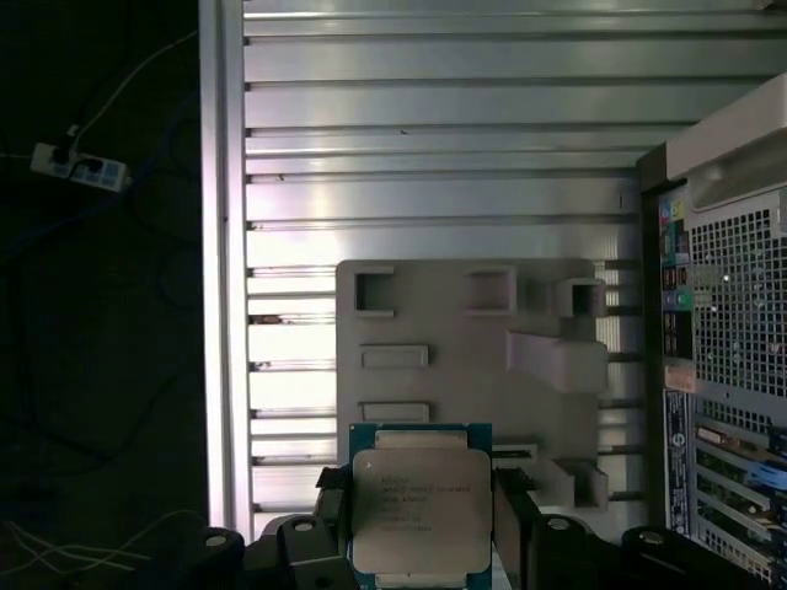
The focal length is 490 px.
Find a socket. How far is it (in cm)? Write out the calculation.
Location: (113, 175)
Edges: (32, 155), (127, 179)
Apparent span = sqrt((127 - 32)^2 + (179 - 155)^2) = 98 px
Actual span: about 24.5 cm
Depth = focal length * actual span / apparent span = 490 * 24.5 / 98 = 122.5 cm
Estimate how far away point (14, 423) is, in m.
1.201
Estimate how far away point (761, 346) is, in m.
0.293
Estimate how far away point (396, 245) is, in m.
0.412
